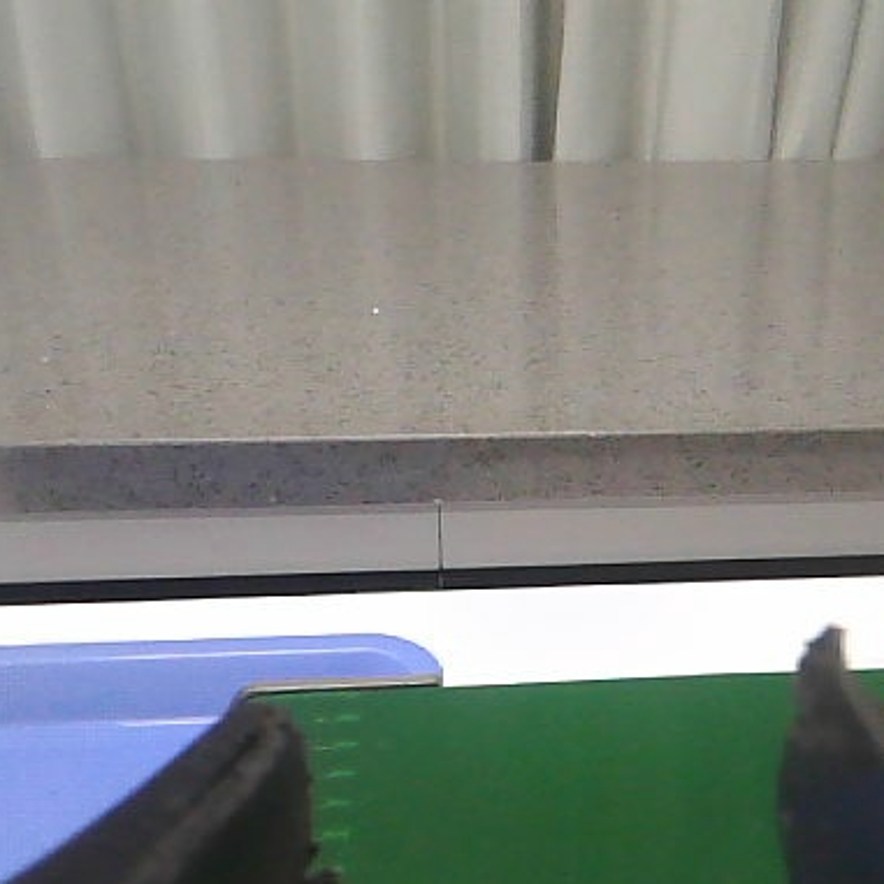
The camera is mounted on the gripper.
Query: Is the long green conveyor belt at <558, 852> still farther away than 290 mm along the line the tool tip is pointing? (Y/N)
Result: N
